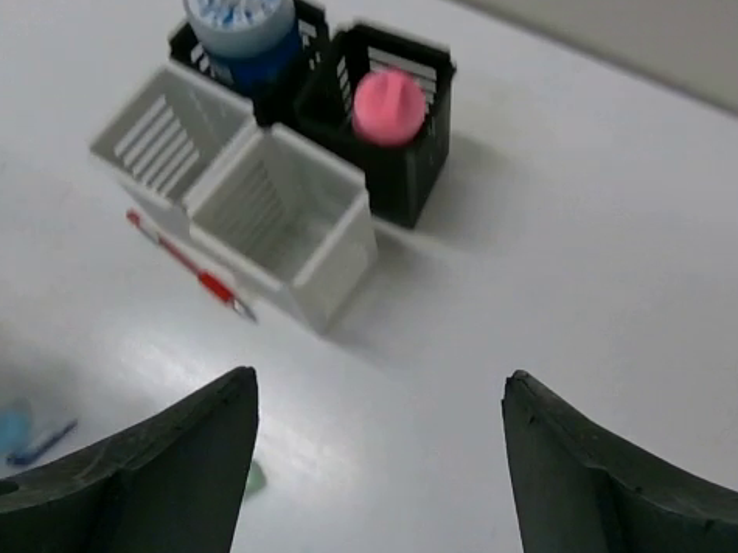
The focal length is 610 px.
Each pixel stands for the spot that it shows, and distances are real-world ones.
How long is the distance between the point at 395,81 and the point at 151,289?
244 millimetres

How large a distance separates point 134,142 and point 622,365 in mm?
363

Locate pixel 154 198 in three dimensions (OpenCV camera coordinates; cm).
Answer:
(-12.7, -4.6, 37.0)

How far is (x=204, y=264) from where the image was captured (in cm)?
46.7

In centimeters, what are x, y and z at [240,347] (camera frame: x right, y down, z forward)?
(-9.2, 5.1, 44.2)

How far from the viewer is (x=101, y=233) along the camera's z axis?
0.487 metres

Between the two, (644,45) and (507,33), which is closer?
(644,45)

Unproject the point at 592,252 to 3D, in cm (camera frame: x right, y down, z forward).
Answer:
(16.5, -1.8, 44.2)

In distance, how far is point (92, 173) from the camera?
50.8cm

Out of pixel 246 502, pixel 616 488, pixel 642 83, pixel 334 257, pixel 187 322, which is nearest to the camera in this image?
pixel 616 488

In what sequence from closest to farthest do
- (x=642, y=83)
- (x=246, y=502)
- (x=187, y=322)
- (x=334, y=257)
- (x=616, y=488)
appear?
(x=616, y=488), (x=334, y=257), (x=246, y=502), (x=187, y=322), (x=642, y=83)

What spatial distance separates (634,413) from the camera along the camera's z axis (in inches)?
15.61

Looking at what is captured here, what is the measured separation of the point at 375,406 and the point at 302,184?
16.1 cm

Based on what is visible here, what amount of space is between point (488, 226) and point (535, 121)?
10.0 cm

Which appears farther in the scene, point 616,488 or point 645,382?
point 645,382

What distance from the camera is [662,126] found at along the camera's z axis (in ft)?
1.555

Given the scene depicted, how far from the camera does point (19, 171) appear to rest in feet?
1.692

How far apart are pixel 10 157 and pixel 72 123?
0.057 m

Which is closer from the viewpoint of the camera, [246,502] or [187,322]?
[246,502]

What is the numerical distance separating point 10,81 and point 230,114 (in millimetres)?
272

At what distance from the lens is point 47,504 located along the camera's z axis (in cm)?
6.7

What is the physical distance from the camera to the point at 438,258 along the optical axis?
0.452 meters

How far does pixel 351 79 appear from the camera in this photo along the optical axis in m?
0.423
